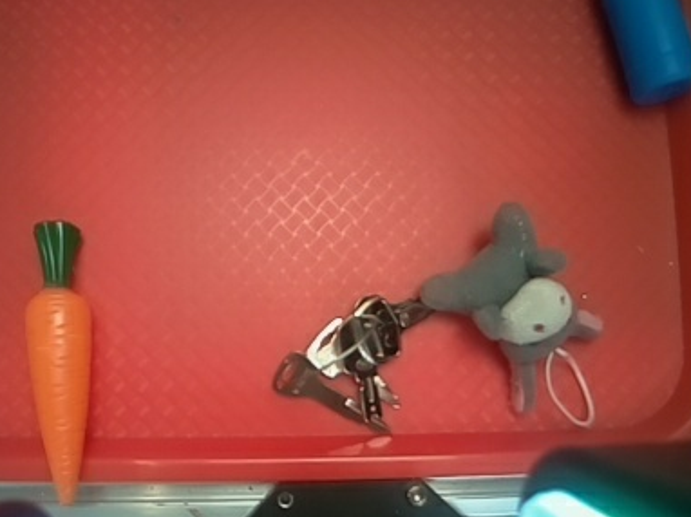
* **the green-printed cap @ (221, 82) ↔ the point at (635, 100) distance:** Not in frame
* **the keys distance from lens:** 270 mm
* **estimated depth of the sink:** Not in view
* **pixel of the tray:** (208, 65)
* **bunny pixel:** (516, 297)
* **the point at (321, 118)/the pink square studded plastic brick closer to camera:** No pink square studded plastic brick visible
